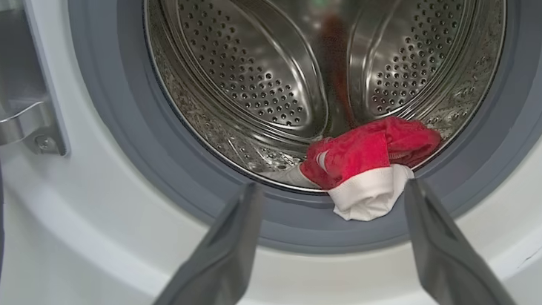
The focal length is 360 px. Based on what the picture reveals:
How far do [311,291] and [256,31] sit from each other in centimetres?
41.9

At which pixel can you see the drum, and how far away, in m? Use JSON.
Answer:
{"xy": [241, 41], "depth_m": 0.613}

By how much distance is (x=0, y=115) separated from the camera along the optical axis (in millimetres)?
254

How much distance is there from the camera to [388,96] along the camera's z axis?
0.611 meters

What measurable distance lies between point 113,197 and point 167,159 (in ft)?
0.190

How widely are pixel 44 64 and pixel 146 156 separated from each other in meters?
0.085

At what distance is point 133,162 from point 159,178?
2.2cm

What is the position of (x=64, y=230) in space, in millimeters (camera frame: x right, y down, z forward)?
(-157, 61, 311)

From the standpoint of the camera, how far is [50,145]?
0.937 feet

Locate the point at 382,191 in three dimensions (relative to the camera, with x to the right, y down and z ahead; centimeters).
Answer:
(9.7, 3.4, 30.6)

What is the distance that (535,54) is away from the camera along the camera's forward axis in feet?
0.733

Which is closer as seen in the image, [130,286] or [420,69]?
[130,286]

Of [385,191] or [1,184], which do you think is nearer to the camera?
[1,184]

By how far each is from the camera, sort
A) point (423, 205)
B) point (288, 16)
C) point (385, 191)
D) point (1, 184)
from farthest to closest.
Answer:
point (288, 16) → point (385, 191) → point (1, 184) → point (423, 205)

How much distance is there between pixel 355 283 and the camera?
337mm

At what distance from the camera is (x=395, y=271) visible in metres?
0.326

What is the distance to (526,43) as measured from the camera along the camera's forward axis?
0.753ft

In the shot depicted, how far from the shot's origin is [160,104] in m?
0.325
